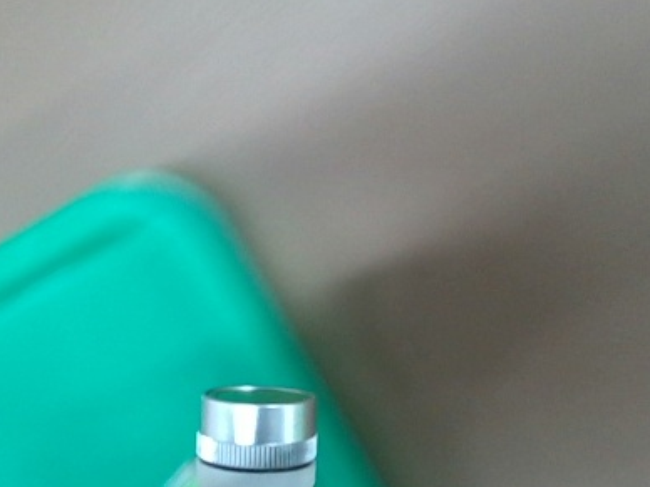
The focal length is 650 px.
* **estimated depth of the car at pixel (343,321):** Not in this picture
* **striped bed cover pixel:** Striped bed cover not visible
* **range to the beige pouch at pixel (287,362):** No beige pouch visible
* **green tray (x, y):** (4,425)
